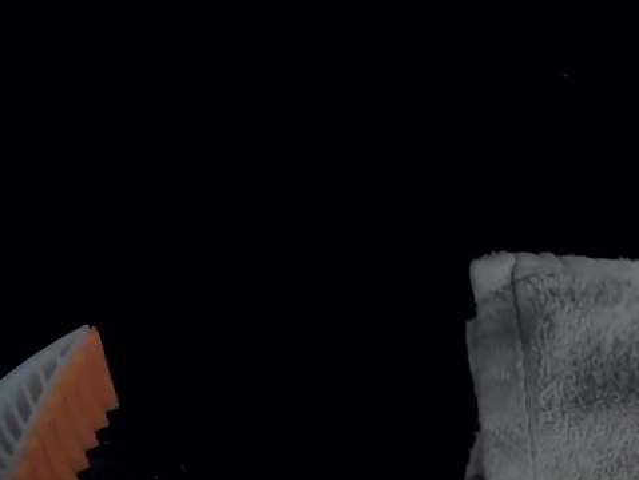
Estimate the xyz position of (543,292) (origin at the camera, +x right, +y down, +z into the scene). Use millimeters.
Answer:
(60, 14, 193)

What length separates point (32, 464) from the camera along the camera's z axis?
0.10 m

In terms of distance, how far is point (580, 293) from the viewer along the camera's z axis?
0.630 ft

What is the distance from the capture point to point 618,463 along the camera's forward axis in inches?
6.96

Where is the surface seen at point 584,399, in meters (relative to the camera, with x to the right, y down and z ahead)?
(0.070, 0.043, 0.182)

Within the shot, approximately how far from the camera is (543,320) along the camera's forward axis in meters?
0.19

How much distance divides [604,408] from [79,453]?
136 millimetres

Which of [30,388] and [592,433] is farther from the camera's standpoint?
[592,433]

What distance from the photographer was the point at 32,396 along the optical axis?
10.5cm

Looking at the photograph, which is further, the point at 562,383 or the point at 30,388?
the point at 562,383

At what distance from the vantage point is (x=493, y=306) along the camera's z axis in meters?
0.20

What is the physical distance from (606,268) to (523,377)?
4.1 cm

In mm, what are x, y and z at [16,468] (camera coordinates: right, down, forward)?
(-44, 32, 90)

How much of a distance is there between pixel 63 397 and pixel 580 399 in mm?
135

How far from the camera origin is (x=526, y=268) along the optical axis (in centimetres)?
19.6

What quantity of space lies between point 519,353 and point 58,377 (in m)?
0.13

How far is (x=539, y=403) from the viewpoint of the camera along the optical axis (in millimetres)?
185

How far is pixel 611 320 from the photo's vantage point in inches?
7.39
